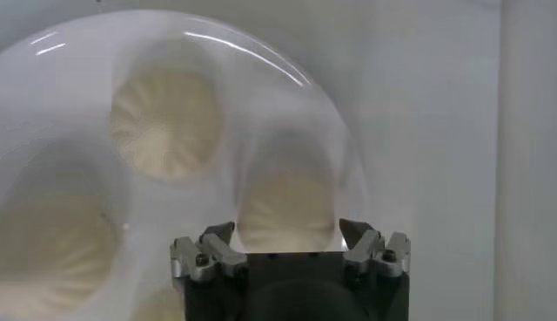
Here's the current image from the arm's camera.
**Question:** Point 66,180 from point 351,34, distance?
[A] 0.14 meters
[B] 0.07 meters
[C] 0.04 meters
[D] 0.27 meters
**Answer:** D

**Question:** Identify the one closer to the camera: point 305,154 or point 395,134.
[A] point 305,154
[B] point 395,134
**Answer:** A

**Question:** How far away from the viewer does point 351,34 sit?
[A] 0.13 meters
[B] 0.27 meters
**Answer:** B

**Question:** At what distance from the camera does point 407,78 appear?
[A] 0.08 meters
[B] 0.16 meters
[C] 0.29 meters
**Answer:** C

